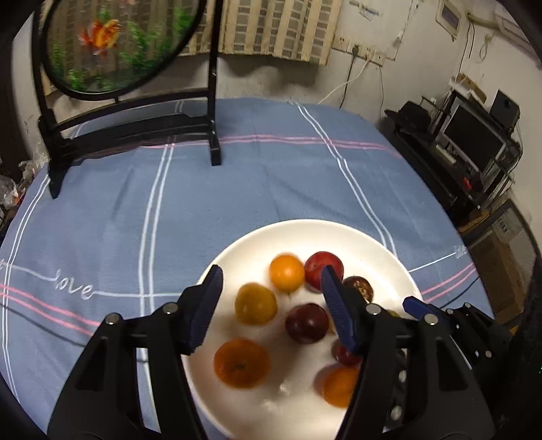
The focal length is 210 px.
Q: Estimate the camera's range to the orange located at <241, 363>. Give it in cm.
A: Looks like 12.4 centimeters.
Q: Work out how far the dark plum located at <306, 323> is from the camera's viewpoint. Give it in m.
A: Roughly 0.155 meters.
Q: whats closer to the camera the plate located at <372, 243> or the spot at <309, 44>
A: The plate located at <372, 243>, by the look of it.
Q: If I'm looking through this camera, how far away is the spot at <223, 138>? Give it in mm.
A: The depth is 371 millimeters.
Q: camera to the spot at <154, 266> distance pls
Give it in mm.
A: Around 200 millimeters.
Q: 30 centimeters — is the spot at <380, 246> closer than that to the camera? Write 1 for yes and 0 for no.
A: 1
